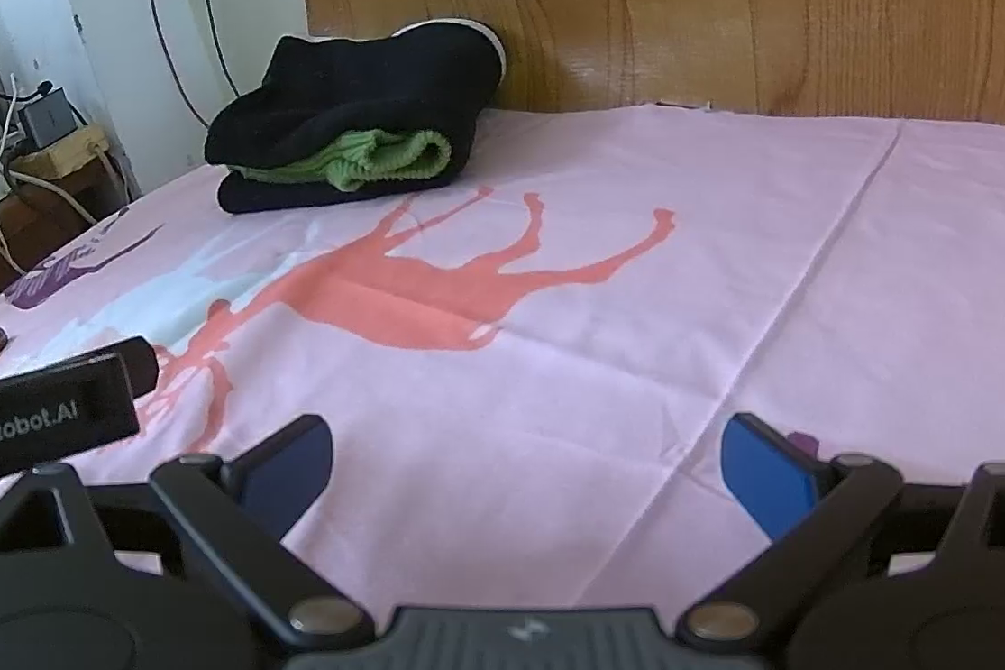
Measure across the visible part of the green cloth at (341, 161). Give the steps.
Real size ≈ 3.0 cm
Opposite edges: (337, 137), (346, 191)
Apparent size = √((346 − 337)² + (191 − 137)²) = 55 px
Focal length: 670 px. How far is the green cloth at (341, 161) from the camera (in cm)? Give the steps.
Depth = focal length × real size / apparent size = 670 × 3.0 / 55 = 36.5 cm
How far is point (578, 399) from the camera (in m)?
0.19
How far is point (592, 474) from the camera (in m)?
0.16
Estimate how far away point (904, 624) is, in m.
0.05
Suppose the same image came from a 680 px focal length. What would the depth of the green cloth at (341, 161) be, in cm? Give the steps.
Depth = focal length × real size / apparent size = 680 × 3.0 / 55 = 37.1 cm
